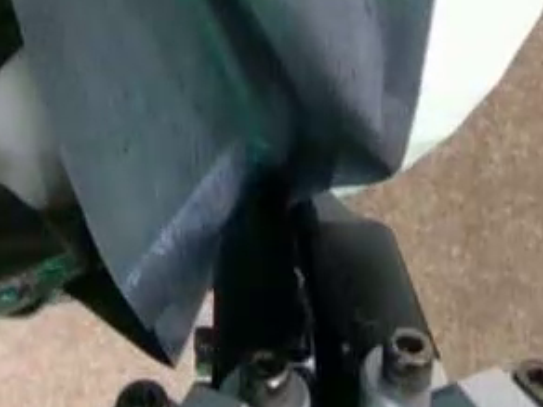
Input: How far back from the lens is the spot at (503, 138)?
Output: 353 mm
Input: What is the depth value of the spot at (445, 294)?
Output: 344 mm
Input: the spot at (400, 376) vs the spot at (463, 229), which is further away
Output: the spot at (463, 229)
